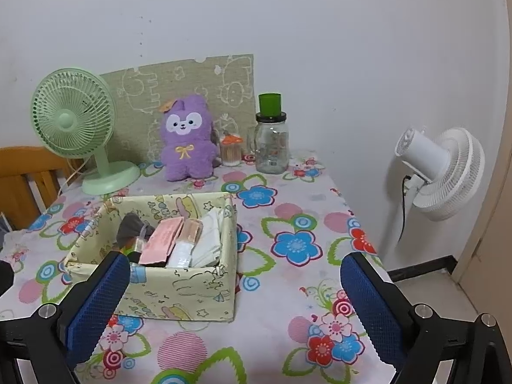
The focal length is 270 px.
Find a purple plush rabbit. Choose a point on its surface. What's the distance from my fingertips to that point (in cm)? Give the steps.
Where the fingertips would meet: pixel (236, 253), depth ≈ 12.9 cm
Purple plush rabbit: pixel (189, 151), depth ≈ 61.7 cm
Forward = object depth − fingertip depth = 61.7 − 12.9 = 48.8 cm
Right of the fingertips ≈ -10.6 cm
Down from the fingertips ≈ -10.2 cm
Total distance = √(forward² + right² + down²) = √(48.8² + (-10.6)² + (-10.2)²) = 51.0 cm
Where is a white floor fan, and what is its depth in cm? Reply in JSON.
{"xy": [449, 163], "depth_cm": 54.9}
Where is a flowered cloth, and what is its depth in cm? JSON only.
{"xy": [295, 372], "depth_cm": 22.0}
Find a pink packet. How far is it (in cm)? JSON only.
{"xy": [158, 247], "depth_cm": 31.0}
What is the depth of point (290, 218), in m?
0.469
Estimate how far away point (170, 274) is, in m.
0.245
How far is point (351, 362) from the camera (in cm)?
21.6
